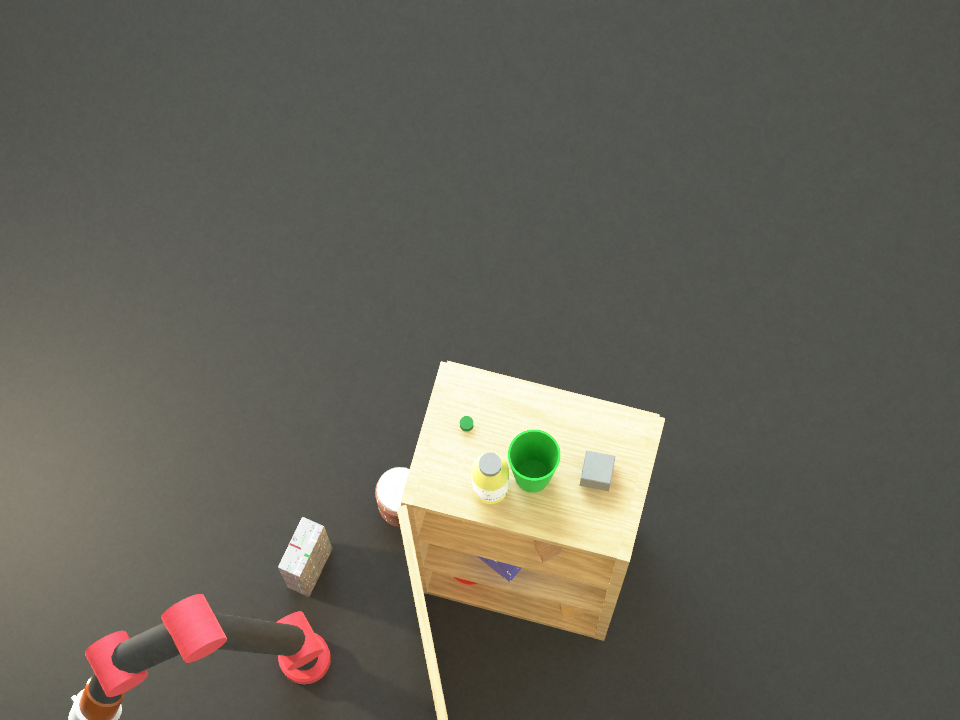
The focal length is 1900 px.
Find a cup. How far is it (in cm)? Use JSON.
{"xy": [533, 459], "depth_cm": 262.6}
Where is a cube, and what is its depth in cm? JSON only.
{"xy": [546, 550], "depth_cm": 276.5}
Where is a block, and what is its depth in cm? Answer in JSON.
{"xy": [597, 470], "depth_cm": 258.3}
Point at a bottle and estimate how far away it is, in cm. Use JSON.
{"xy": [490, 478], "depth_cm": 251.5}
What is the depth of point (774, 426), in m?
3.29
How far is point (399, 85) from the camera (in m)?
3.50
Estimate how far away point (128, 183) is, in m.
3.44
